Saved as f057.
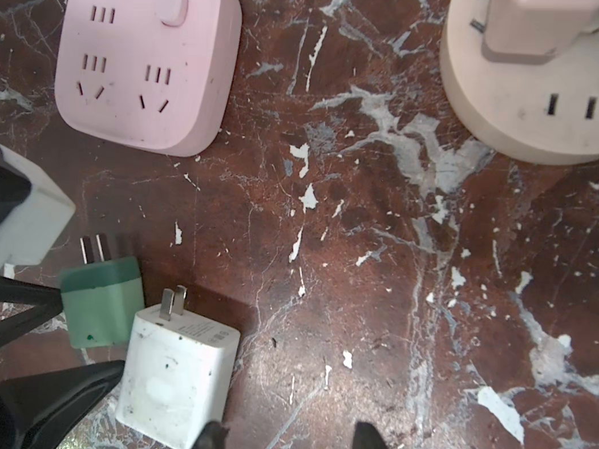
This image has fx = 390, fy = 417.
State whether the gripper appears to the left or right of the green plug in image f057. Right.
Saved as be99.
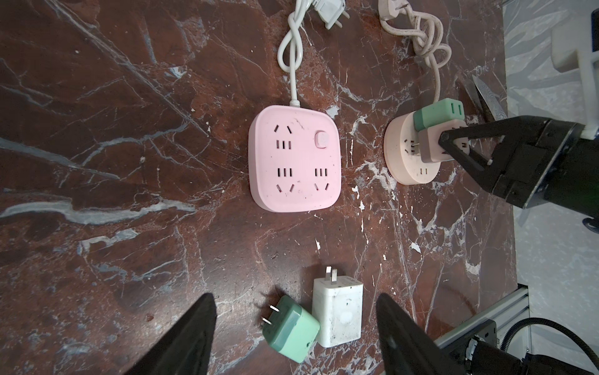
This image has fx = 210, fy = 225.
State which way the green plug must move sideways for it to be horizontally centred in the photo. Left.
